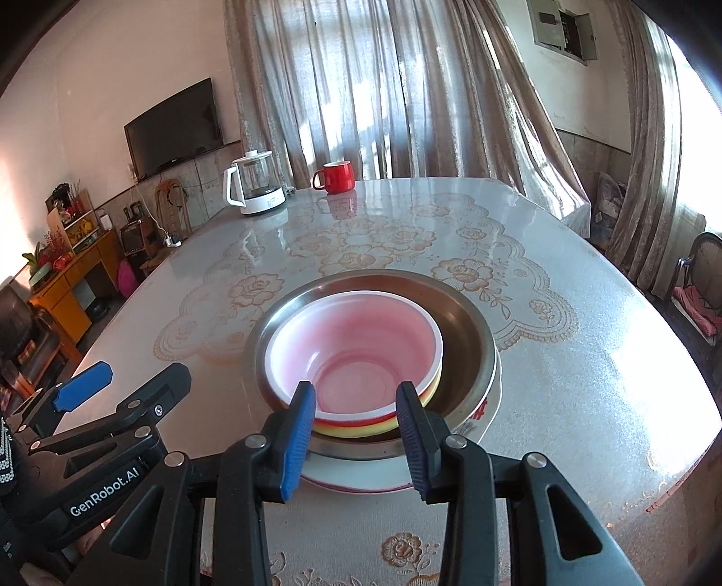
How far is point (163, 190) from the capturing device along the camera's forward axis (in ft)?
5.83

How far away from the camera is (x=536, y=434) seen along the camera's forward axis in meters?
0.17

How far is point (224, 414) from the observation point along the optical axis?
0.749ft

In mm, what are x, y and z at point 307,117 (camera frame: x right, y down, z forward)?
(-306, -1314, 1488)

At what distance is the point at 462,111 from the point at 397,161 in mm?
586

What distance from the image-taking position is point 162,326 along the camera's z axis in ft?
1.16

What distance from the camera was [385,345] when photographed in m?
0.22

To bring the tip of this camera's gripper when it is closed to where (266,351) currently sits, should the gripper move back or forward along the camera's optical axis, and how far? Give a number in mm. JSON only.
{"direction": "forward", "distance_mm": 50}

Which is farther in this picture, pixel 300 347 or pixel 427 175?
pixel 427 175

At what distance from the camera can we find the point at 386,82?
130.4 centimetres

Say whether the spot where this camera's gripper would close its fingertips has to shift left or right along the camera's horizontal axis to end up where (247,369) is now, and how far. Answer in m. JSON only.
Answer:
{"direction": "left", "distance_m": 0.073}

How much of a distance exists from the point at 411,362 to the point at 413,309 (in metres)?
0.04

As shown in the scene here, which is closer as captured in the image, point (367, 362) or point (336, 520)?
point (336, 520)

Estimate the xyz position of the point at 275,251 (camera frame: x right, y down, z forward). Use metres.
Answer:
(-0.141, -0.115, 0.484)

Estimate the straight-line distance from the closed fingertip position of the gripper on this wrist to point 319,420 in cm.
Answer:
2.8

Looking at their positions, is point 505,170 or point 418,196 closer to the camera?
point 418,196

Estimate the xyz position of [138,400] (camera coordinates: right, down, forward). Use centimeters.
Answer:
(-9.3, 3.8, 9.0)

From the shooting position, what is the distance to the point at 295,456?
3.09 inches

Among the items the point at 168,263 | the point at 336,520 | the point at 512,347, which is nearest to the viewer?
the point at 336,520

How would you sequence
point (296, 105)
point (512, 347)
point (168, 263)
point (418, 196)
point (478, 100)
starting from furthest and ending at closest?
point (296, 105)
point (478, 100)
point (418, 196)
point (168, 263)
point (512, 347)

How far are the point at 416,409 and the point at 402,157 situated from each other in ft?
6.33

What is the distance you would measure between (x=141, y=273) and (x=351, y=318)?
272.8cm

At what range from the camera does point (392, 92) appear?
134.9 centimetres

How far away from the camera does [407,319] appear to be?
20.1 centimetres

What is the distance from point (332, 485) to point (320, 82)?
6.545ft

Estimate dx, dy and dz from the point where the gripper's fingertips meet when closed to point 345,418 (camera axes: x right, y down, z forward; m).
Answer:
(-0.005, 0.017, 0.008)

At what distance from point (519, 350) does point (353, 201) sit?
55.3cm
